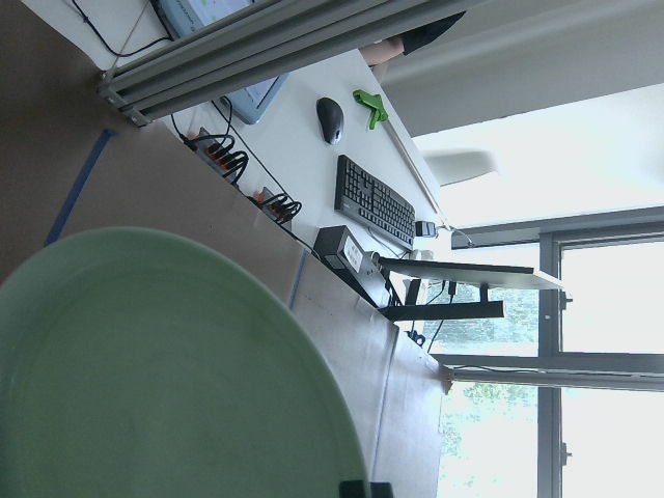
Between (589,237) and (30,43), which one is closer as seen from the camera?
(30,43)

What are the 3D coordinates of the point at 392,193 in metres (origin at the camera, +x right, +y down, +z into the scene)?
(0.180, -0.171, 1.425)

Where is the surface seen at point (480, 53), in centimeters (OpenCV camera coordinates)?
(72.2, -96.0, 233.5)

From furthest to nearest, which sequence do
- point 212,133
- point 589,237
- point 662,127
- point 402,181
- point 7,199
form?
point 589,237, point 662,127, point 402,181, point 212,133, point 7,199

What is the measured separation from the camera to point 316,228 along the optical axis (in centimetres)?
109.7

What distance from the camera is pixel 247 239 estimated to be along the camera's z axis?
75.4cm

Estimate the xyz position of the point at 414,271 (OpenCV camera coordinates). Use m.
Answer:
(0.187, 0.046, 1.091)

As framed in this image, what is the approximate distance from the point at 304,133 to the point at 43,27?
0.63m

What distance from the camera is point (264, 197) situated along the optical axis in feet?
3.02

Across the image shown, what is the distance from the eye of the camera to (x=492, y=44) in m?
2.28

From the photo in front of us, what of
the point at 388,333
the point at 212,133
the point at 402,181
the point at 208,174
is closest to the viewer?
the point at 208,174

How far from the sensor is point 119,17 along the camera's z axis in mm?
705

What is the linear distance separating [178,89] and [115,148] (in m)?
0.12

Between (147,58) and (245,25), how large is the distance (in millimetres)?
141

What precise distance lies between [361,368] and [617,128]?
1.84 meters

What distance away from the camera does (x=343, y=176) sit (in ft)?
3.91

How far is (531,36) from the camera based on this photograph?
219.3 cm

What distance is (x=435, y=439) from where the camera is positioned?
133.7 cm

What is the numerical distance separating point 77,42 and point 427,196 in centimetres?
127.8

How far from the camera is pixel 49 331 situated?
0.621 ft

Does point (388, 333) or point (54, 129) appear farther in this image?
point (388, 333)

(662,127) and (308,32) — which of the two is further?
(662,127)

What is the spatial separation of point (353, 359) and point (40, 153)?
691mm
